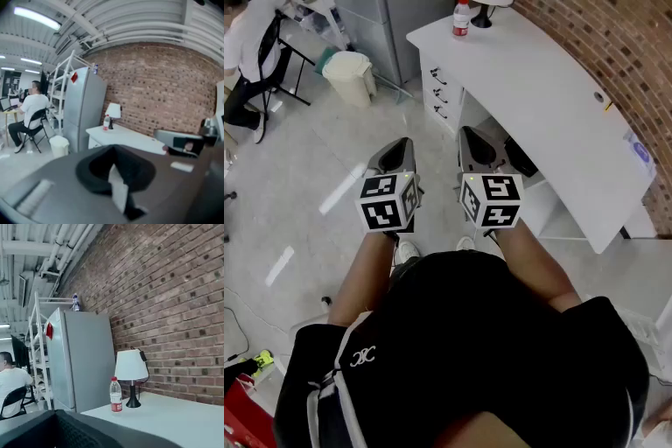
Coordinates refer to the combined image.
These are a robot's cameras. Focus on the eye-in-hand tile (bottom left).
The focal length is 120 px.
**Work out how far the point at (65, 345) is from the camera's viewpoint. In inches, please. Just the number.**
35.8

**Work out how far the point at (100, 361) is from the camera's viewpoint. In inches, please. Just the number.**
44.1

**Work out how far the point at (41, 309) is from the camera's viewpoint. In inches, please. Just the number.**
63.7

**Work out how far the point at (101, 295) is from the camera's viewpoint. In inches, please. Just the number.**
57.4

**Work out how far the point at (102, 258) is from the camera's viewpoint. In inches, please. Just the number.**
54.9

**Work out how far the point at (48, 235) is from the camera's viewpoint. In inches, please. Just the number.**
56.7

